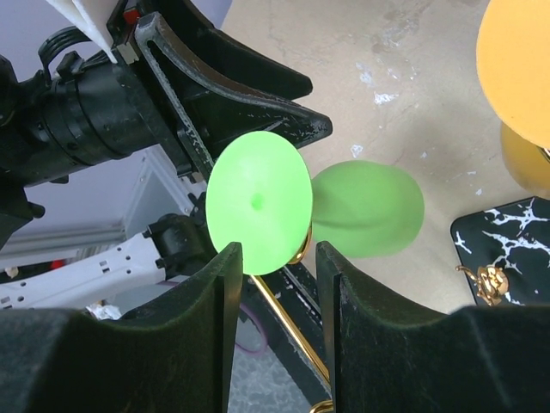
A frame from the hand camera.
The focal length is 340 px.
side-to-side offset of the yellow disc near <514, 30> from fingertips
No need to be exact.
7 centimeters to the right
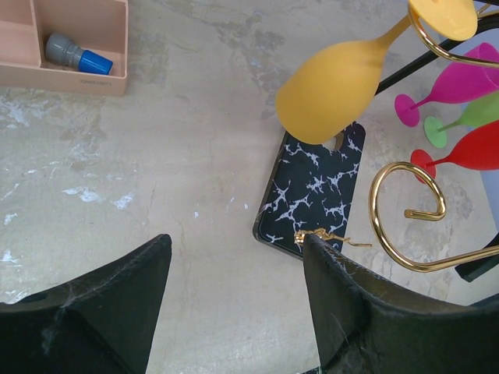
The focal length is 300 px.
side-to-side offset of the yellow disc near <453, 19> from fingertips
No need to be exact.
14 centimeters to the right
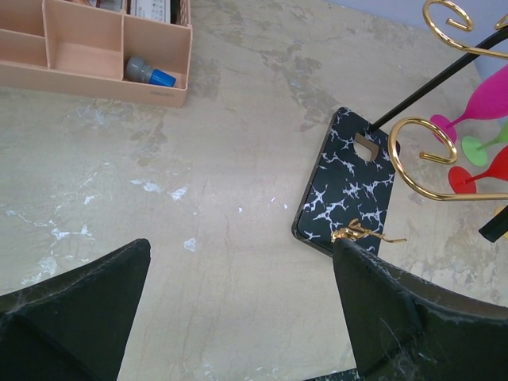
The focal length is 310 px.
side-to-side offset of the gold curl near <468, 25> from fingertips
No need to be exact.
19 centimeters to the right
